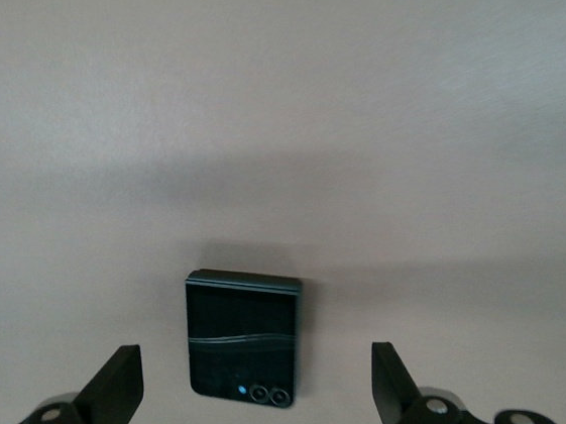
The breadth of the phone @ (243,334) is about 3 in.
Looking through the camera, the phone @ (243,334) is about 9 in away.
